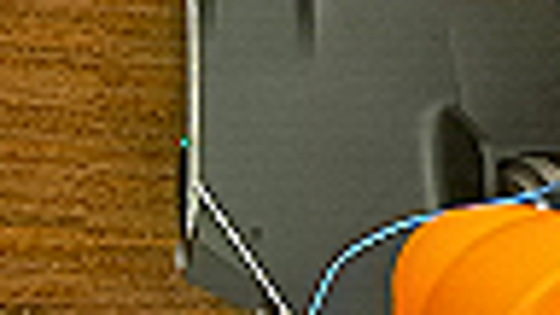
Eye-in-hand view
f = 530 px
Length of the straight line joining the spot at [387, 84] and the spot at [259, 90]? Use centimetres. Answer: 11.0 centimeters
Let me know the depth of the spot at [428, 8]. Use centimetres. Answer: 46.8 centimeters
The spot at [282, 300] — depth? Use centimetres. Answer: 40.8 centimeters
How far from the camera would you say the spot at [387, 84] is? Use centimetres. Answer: 44.6 centimeters
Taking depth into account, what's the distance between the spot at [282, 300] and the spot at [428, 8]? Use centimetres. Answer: 28.5 centimeters
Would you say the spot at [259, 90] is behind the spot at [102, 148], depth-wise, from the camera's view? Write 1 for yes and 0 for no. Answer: 0
